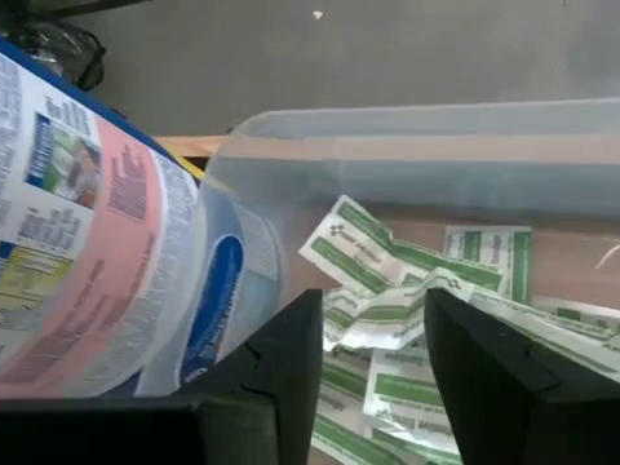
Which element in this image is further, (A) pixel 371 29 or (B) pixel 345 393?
(A) pixel 371 29

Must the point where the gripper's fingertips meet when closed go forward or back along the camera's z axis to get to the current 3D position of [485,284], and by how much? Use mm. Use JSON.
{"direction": "forward", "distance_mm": 44}

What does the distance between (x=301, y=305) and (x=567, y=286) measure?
0.361 ft

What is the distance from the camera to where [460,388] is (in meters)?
0.080

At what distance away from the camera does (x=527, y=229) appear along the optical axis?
16.0 centimetres

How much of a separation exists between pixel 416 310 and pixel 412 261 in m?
0.031

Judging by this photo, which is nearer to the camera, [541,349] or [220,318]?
[541,349]

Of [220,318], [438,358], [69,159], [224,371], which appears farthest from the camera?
[220,318]

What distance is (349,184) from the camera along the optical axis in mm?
181

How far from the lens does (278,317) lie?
89mm

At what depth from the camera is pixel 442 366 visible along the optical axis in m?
0.090

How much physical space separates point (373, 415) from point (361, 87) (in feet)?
4.015

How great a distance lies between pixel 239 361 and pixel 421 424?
8.9 centimetres

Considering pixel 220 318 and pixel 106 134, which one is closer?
pixel 106 134

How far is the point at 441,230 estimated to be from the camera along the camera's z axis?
0.179 m

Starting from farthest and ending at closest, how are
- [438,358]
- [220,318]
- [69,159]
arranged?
[220,318], [69,159], [438,358]

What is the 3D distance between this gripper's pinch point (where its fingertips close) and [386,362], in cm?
4.5

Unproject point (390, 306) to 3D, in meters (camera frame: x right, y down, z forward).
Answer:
(0.031, 0.028, 0.156)

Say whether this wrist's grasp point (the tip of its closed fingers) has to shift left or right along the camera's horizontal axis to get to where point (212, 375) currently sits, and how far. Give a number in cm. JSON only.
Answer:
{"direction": "left", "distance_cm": 3.3}

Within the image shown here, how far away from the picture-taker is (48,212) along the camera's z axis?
10.5 cm

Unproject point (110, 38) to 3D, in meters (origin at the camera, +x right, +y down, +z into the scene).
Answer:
(-0.903, -0.884, 1.958)

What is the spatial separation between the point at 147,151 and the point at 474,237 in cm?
12.8

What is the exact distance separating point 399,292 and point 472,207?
4.7 centimetres

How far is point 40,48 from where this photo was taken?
5.649ft

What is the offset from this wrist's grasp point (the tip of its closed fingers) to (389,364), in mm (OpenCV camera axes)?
(9, 27, 35)

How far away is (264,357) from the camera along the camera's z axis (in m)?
0.069

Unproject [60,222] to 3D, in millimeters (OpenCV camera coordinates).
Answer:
(-62, -2, 108)
